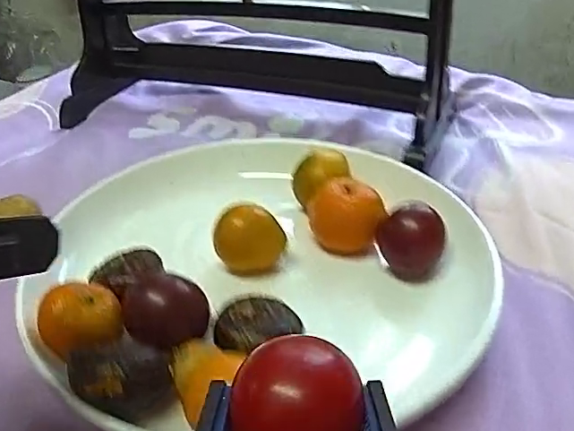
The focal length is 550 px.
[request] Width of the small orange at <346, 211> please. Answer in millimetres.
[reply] 42 mm.
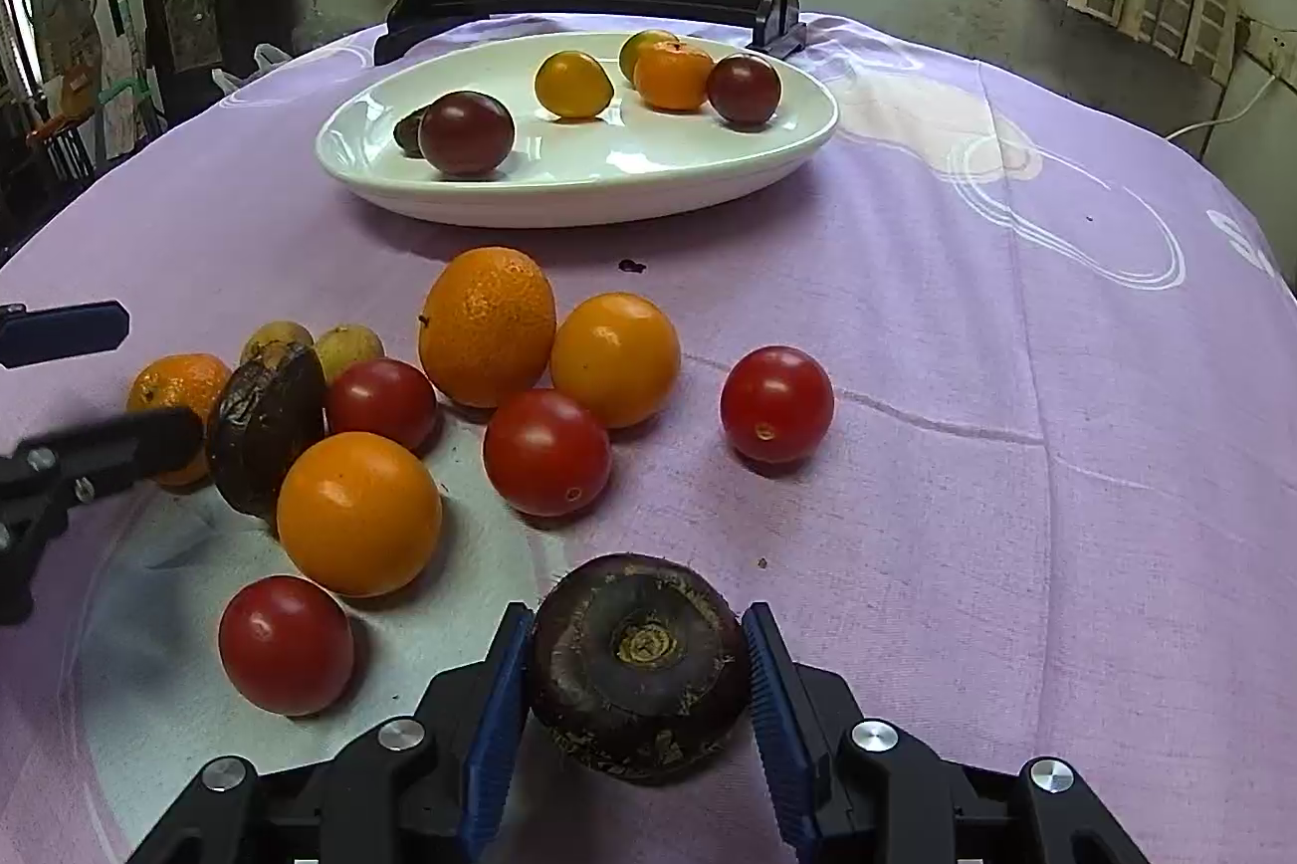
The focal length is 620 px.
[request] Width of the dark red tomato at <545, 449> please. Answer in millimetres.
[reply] 30 mm.
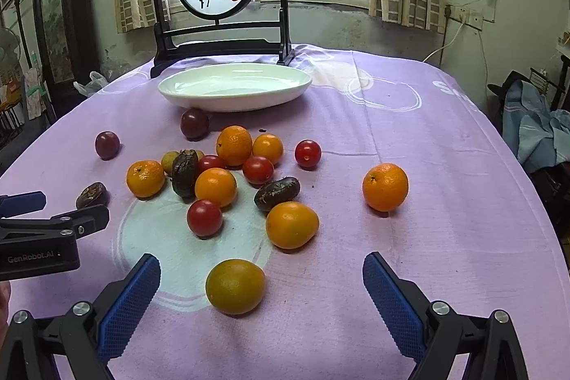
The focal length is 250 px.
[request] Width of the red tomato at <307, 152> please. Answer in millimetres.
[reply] 28 mm.
